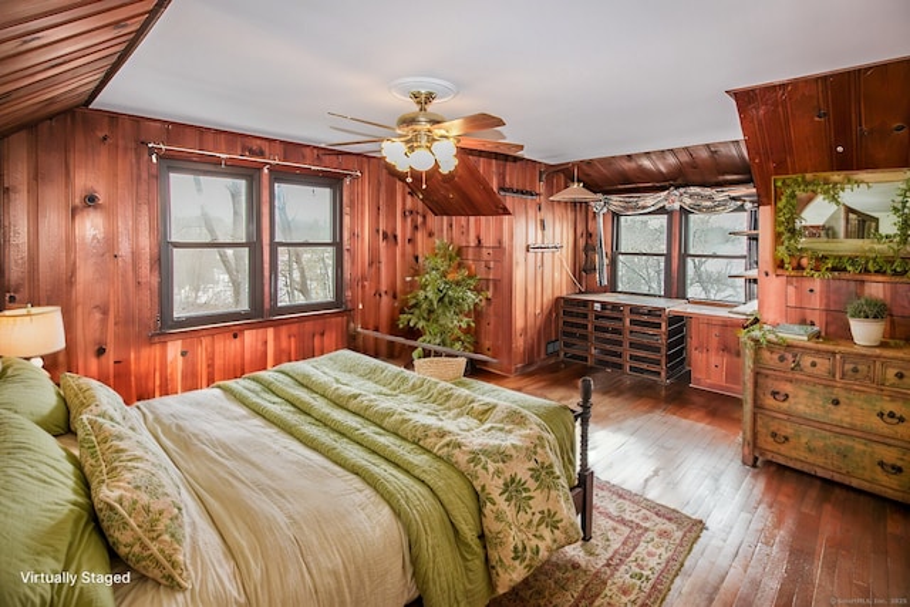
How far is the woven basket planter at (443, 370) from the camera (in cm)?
343.2
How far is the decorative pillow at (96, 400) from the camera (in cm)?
204.9
